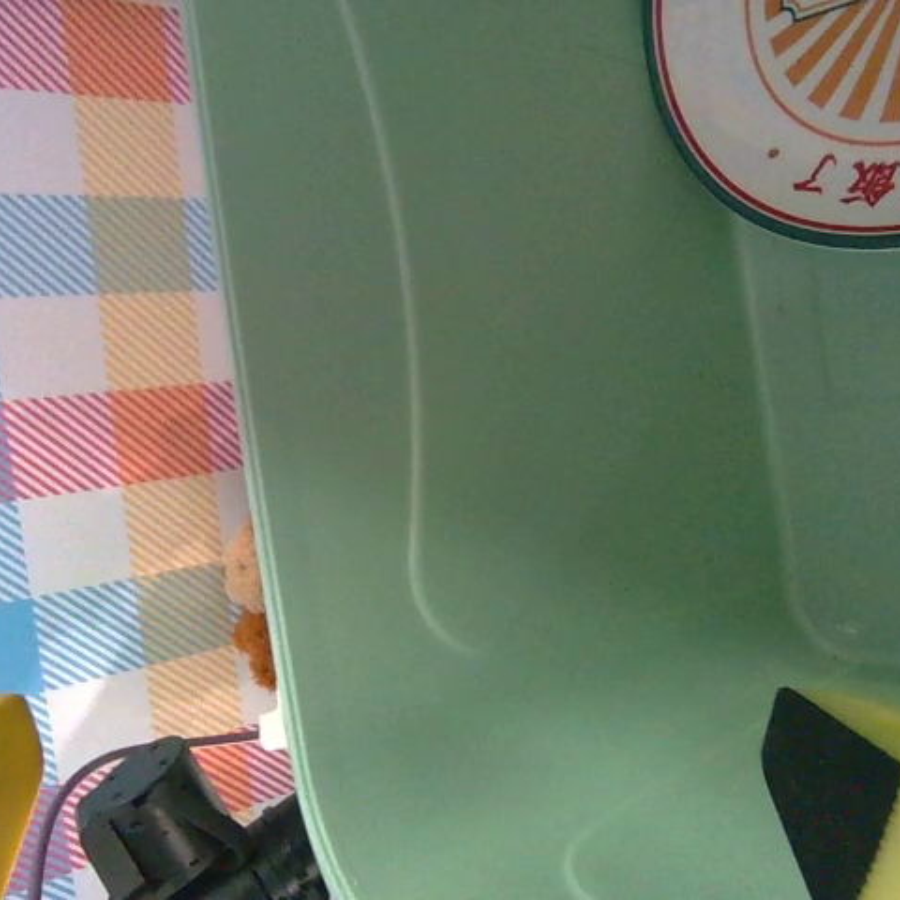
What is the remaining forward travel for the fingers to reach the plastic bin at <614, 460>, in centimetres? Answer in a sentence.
The approach-axis offset between the TCP and the plastic bin at <614, 460> is 15.4 centimetres.
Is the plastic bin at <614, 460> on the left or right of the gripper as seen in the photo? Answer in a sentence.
With respect to the fingers, the plastic bin at <614, 460> is located on the right.
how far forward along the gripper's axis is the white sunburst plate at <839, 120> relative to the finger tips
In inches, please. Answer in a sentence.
In the pointing direction, the distance still to close between the jaws and the white sunburst plate at <839, 120> is 6.9 inches.
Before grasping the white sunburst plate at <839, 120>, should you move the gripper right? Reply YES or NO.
YES
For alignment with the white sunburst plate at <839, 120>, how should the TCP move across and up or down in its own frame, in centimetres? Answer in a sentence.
To line the gripper up with the white sunburst plate at <839, 120> in its own frame, it should move 13.4 centimetres to the right and 6.5 centimetres up.
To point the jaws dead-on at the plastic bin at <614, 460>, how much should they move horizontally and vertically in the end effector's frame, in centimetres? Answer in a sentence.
In the gripper frame, pointing the fingers straight at the plastic bin at <614, 460> calls for a shift of 7.3 centimetres to the right and 3.9 centimetres down.
